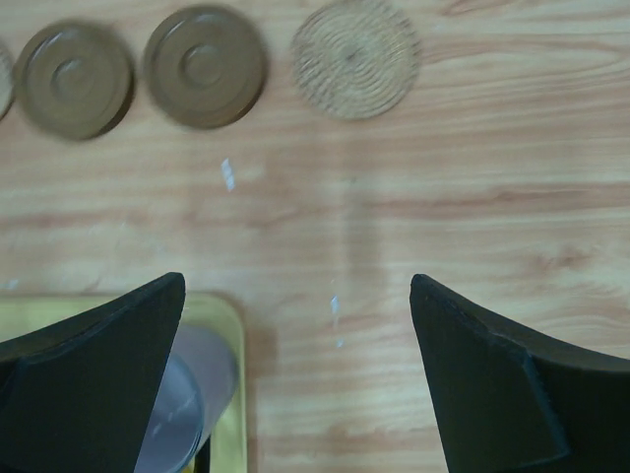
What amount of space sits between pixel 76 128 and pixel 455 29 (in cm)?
34.0

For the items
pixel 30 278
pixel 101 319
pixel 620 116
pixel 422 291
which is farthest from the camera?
pixel 30 278

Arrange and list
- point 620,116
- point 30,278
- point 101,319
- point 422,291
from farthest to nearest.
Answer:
point 30,278, point 620,116, point 422,291, point 101,319

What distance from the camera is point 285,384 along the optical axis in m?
0.32

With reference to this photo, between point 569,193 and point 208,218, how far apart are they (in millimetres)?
299

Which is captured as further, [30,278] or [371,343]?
[30,278]

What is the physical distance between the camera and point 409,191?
1.039 feet

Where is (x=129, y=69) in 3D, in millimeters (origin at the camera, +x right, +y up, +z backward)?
(-161, 145, -334)

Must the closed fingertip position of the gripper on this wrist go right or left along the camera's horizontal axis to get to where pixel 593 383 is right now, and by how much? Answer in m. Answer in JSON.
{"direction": "right", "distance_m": 0.047}

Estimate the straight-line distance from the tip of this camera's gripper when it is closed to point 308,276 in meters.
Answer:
0.17

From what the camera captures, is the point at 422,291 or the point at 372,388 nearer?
the point at 422,291

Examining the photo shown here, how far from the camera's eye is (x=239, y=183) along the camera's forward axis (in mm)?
329

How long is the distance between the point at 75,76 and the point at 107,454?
1.161 ft

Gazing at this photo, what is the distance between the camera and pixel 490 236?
30.9 centimetres

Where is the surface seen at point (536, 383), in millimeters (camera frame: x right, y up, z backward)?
(40, -27, -68)

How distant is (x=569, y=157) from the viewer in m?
0.31

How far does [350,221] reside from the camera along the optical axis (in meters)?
0.32

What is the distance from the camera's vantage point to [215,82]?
12.94 inches

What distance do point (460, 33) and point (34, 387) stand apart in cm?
36.6

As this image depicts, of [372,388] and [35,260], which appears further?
[35,260]

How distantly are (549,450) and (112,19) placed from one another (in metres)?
0.43

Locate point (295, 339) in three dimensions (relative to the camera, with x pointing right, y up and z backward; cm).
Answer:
(-1.4, -8.7, -31.7)

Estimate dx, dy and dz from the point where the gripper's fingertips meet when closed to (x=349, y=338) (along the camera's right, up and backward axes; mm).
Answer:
(37, -66, -165)

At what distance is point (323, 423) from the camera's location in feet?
1.02

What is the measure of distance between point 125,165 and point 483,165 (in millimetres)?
309

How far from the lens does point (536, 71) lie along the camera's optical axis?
31.4 centimetres

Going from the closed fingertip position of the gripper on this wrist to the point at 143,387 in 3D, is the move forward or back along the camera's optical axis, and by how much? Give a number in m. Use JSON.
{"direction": "back", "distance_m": 0.034}
